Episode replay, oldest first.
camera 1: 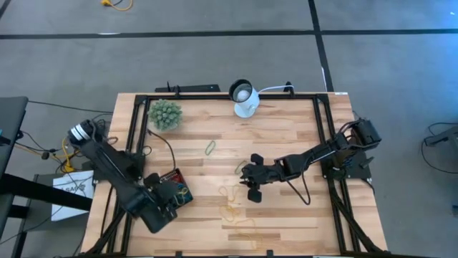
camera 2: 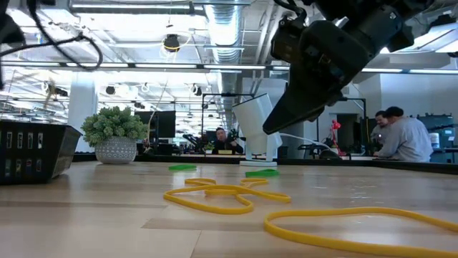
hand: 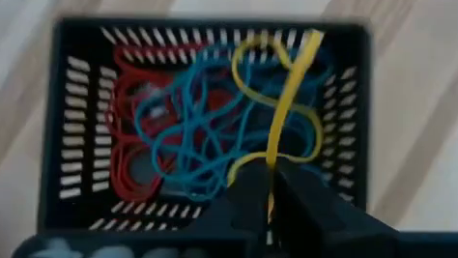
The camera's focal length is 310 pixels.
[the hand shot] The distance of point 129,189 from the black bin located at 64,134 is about 5.4 centimeters.
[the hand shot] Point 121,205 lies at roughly 19.4 centimeters from the camera.
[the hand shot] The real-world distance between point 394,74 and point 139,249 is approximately 20.0 centimeters.
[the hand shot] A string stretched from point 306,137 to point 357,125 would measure 4.3 centimeters.
